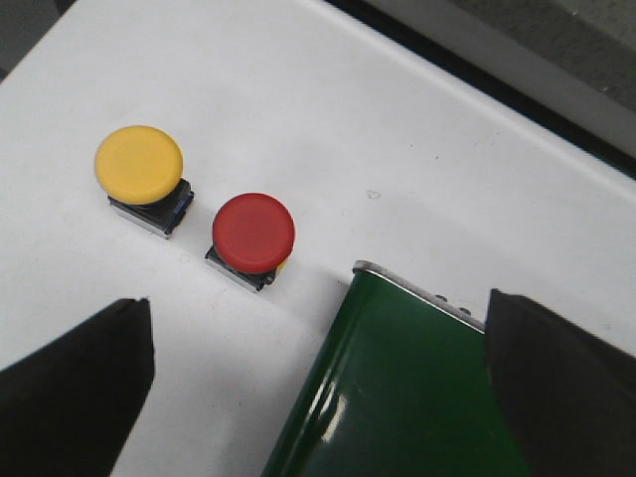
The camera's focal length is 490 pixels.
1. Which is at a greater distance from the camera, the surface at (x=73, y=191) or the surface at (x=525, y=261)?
The surface at (x=525, y=261).
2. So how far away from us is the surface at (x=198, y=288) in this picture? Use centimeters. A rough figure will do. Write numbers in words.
Twenty-eight centimetres.
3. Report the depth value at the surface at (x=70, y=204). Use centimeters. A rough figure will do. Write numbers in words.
Twenty-eight centimetres.
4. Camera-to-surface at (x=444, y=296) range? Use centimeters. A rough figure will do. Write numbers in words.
Thirty-one centimetres.
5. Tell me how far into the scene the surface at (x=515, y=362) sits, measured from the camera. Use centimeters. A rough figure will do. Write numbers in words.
Nine centimetres.
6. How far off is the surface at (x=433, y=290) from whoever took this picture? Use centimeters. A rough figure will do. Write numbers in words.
Thirty-one centimetres.
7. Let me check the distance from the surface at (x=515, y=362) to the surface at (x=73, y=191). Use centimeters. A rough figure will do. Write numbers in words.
Twenty-six centimetres.
